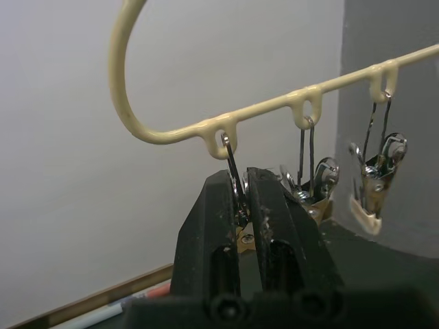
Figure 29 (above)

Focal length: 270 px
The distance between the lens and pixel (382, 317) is 0.045 m.
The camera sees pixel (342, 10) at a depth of 0.811 m.
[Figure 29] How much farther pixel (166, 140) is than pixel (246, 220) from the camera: 0.027 m.
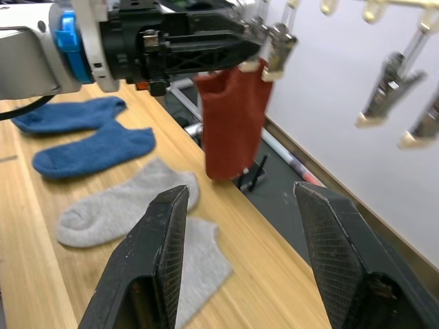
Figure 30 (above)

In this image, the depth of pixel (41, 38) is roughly 0.175 m.
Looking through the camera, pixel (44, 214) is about 0.338 m away.
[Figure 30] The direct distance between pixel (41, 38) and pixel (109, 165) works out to 0.258 m.
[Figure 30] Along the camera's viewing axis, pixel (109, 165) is 0.413 m out.
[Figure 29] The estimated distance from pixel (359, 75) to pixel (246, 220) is 0.111 m.
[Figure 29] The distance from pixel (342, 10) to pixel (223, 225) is 0.950 m.
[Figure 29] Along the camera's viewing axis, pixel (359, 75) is 0.149 m out.
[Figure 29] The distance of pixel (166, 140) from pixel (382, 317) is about 0.097 m.
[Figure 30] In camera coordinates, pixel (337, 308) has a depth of 0.068 m.
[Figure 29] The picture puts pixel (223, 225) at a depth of 0.071 m.
